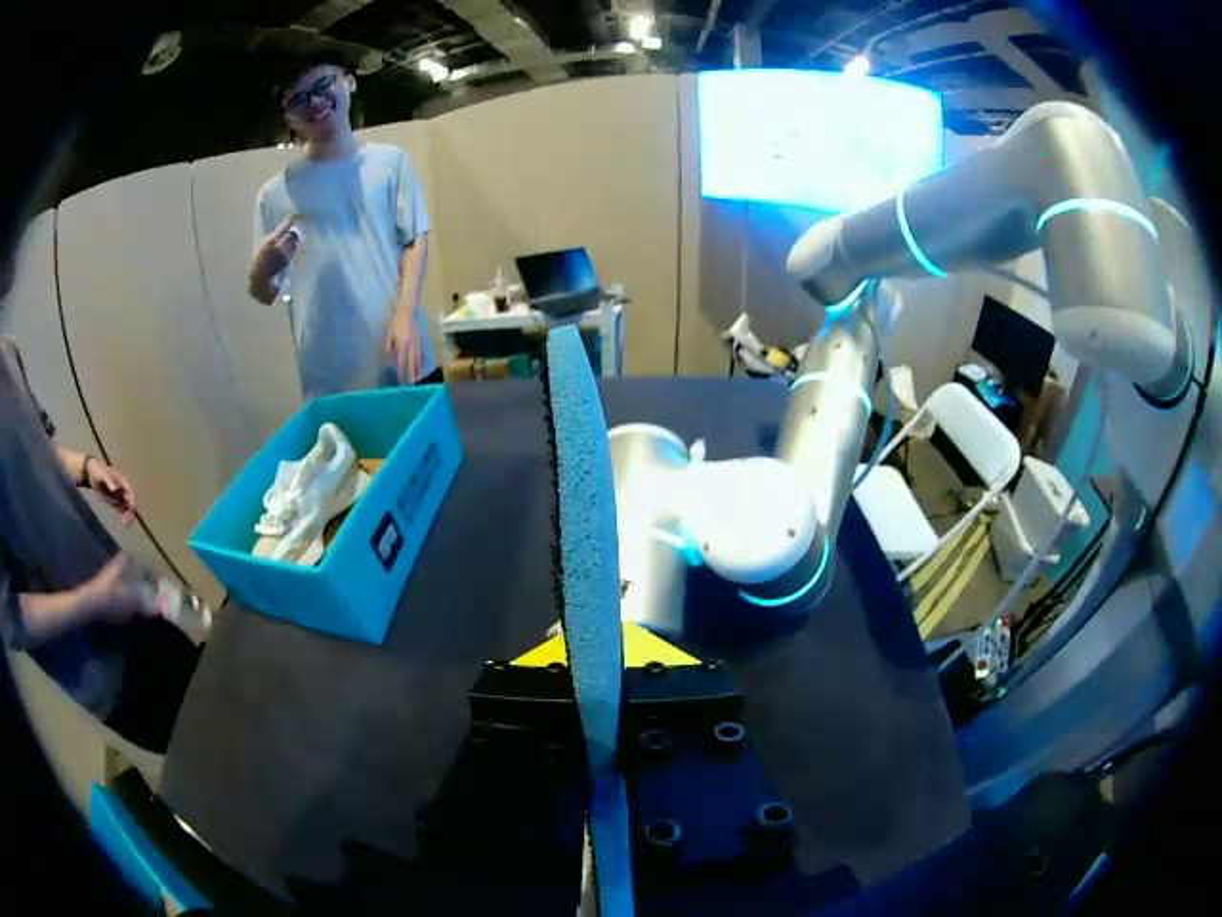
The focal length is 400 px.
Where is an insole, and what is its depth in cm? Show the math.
Position in the image: (577, 480)
Endpoints: (564, 623), (621, 619)
Apparent size = √((621 - 564)² + (623 - 619)²) = 57 px
Actual size ≈ 1.1 cm
Distance from the camera = focal length · actual size / apparent size = 400 · 1.1 / 57 = 7.7 cm
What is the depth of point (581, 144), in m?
1.613
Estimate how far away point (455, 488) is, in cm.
60.7
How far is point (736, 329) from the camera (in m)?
1.598
